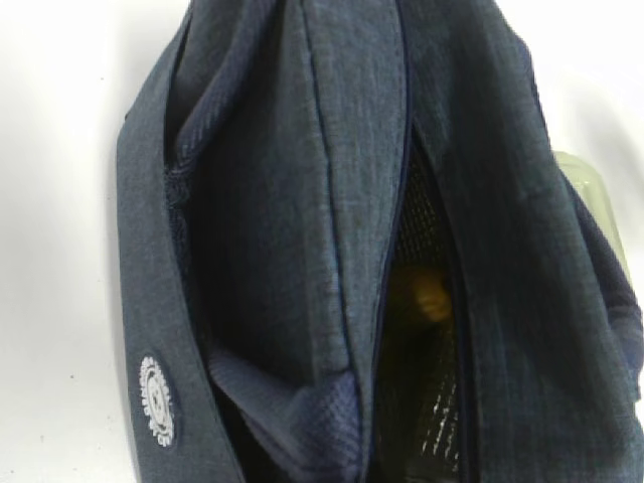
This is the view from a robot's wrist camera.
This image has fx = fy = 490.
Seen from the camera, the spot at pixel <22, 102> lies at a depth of 23.4 centimeters.
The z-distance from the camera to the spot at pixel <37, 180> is 23.0 centimeters.
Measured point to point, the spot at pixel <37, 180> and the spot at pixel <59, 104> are 3.9 centimeters apart.
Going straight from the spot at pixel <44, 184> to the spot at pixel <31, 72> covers 5.5 centimeters.
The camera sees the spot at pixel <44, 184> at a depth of 23.1 centimeters.
